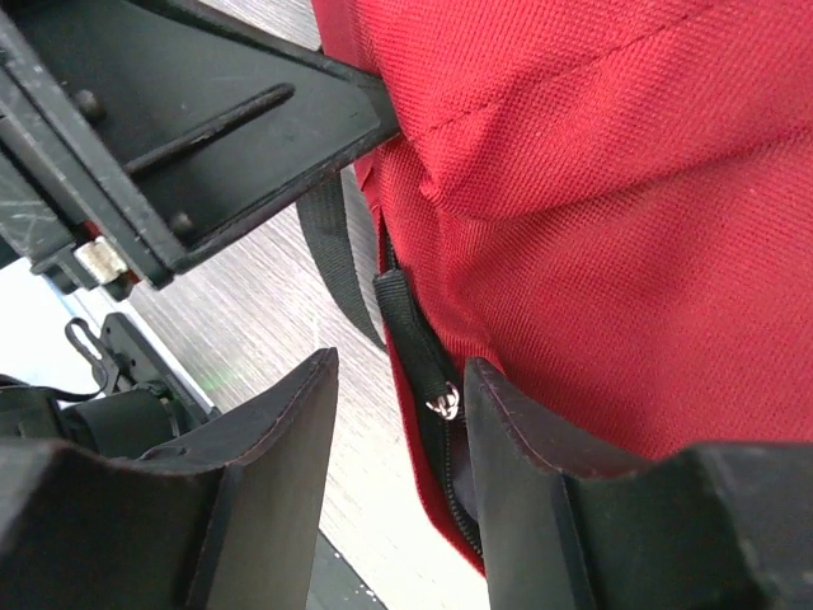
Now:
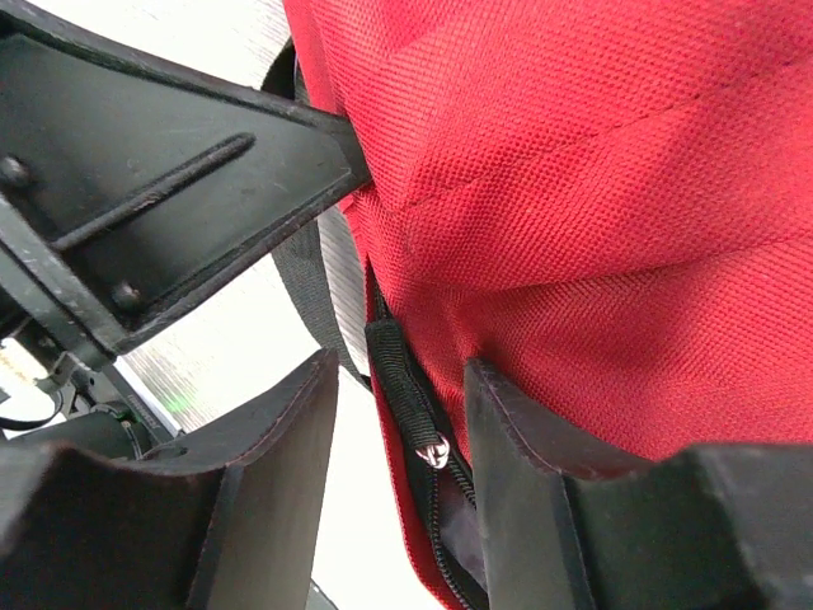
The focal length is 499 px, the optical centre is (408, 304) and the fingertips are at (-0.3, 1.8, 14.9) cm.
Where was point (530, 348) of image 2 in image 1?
[537, 279]
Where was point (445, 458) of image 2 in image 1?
[455, 408]
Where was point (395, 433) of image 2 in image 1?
[406, 387]
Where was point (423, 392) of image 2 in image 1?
[431, 341]
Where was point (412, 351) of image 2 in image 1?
[418, 300]
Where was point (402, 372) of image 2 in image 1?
[409, 323]
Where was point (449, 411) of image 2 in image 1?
[456, 357]
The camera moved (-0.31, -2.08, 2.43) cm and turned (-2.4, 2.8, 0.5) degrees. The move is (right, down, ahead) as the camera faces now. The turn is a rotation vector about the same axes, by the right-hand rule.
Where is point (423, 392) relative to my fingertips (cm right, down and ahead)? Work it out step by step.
Match in image 1: (431, 341)
Lens distortion: small
Without the rotation = (431, 341) rotated by (2.4, -2.8, -0.5) degrees = (407, 320)
Shift in y = 320 − 392 = -72 px
Pixels from centre = 320 − 304 = 16 px
Depth = (focal length × move down − pixels from centre × move ahead) ÷ shift = (499 × (-2.08) − 16 × 2.43) ÷ (-72) = (-1037.92 − 38.88) ÷ (-72) = -1076.8 ÷ (-72) = 15.0 cm
Right of the camera = (x − centre x) × depth ÷ focal length = (423 − 408) × 15.0 ÷ 499 = 0.5 cm
Down from the camera = (y − centre y) × depth ÷ focal length = (392 − 304) × 15.0 ÷ 499 = 2.6 cm
Offset = (right, down, depth) − fingertips = (0.5, 2.6, 15.0) − (-0.3, 1.8, 14.9) = (0.8, 0.8, 0.1) cm
Between the fingers? yes
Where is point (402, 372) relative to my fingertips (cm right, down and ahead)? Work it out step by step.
Match in image 1: (409, 323)
Lens distortion: small
Without the rotation = (409, 323) rotated by (2.4, -2.8, -0.5) degrees = (385, 302)
Shift in y = 302 − 372 = -70 px
Pixels from centre = 302 − 304 = -2 px
Depth = (focal length × move down − pixels from centre × move ahead) ÷ shift = (499 × (-2.08) − (-2) × 2.43) ÷ (-70) = (-1037.92 − (-4.86)) ÷ (-70) = -1033.06 ÷ (-70) = 14.8 cm
Right of the camera = (x − centre x) × depth ÷ focal length = (402 − 408) × 14.8 ÷ 499 = -0.2 cm
Down from the camera = (y − centre y) × depth ÷ focal length = (372 − 304) × 14.8 ÷ 499 = 2.0 cm
Offset = (right, down, depth) − fingertips = (-0.2, 2.0, 14.8) − (-0.3, 1.8, 14.9) = (0.1, 0.2, -0.1) cm
Between the fingers? yes
